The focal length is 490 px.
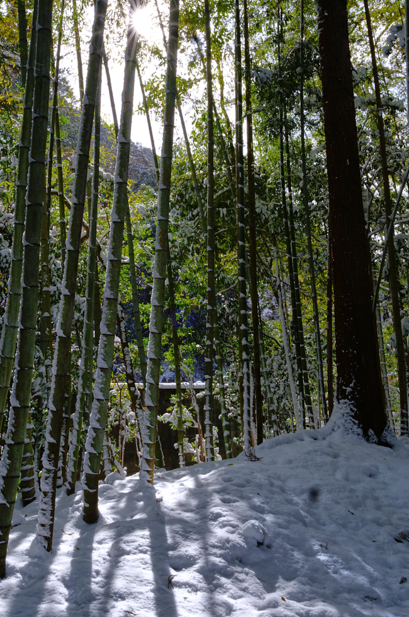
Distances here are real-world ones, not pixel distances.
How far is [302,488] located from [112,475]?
111 cm

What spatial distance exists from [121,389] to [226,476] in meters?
5.42

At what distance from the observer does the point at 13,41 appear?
15.1 feet

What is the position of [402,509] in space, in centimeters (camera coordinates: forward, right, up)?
(273, 105, -107)

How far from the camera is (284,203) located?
498 cm

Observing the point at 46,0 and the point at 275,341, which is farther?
the point at 275,341

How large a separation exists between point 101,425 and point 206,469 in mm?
1235

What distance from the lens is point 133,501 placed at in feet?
7.87

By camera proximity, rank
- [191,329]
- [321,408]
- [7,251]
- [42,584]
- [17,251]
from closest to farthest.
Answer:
[42,584], [17,251], [7,251], [321,408], [191,329]

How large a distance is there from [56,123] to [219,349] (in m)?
4.17

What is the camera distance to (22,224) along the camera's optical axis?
215 cm

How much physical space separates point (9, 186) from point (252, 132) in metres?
2.34

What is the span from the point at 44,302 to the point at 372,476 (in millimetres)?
2348

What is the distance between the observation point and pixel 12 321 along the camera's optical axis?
6.51 feet

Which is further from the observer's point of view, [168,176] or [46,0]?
[168,176]

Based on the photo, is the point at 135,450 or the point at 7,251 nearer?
the point at 7,251

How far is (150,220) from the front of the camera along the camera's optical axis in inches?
343

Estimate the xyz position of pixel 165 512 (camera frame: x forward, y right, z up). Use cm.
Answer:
(225, -18, -91)

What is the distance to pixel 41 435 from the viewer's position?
4726 mm

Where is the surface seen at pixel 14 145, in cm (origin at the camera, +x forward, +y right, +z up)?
(403, -160, 137)

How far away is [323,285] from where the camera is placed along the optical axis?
7.69 metres

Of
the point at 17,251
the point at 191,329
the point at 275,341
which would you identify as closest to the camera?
the point at 17,251

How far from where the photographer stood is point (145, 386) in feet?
8.85
